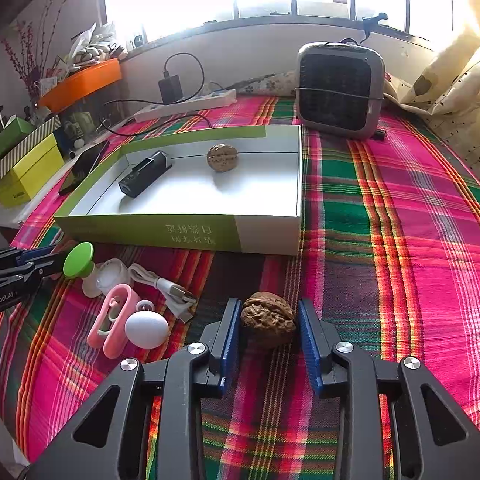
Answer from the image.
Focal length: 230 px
width of the walnut at pixel column 267, row 317 in scene: 2.4 cm
closest between the walnut at pixel column 267, row 317 and the plaid cloth: the walnut
